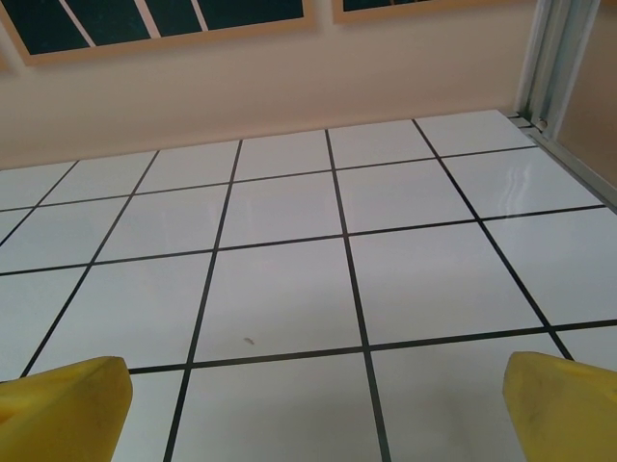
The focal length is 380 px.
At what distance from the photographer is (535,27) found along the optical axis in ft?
1.376

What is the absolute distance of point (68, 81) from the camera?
44.0 centimetres

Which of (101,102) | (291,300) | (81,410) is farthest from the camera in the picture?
(101,102)

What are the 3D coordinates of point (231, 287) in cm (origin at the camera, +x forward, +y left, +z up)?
(25.9, 5.2, -3.5)

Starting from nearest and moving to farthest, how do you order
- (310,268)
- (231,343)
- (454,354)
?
1. (454,354)
2. (231,343)
3. (310,268)

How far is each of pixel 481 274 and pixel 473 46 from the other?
12.54 inches

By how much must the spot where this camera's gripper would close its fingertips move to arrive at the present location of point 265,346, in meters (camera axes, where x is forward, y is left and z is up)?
(0.125, 0.027, -0.029)

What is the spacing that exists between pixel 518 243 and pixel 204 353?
21.6cm

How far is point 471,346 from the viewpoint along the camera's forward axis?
0.663 feet

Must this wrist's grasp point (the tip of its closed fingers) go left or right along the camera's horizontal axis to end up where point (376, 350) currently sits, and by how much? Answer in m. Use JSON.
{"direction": "right", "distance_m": 0.035}

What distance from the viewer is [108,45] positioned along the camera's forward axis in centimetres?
41.9

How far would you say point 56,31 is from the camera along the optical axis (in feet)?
1.341

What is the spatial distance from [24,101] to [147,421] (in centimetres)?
44.8

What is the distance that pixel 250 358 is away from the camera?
8.37 inches

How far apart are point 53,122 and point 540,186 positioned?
53.9 cm

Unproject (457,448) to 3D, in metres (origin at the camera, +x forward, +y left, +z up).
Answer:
(0.165, -0.065, -0.093)

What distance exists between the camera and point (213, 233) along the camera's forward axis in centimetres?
30.9

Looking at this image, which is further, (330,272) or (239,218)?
(239,218)

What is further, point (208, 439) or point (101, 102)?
point (101, 102)

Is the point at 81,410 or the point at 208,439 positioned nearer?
the point at 81,410

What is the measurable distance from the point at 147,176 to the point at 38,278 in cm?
15.1

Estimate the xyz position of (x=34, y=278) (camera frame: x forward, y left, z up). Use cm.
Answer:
(29.0, 21.1, -3.4)

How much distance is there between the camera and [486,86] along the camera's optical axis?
1.510 ft

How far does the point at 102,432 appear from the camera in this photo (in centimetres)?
8.3

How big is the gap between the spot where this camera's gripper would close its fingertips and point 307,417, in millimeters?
105

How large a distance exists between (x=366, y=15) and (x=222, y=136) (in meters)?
0.219

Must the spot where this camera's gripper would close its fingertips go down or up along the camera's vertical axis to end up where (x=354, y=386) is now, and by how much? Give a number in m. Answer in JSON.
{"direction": "down", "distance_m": 0.043}
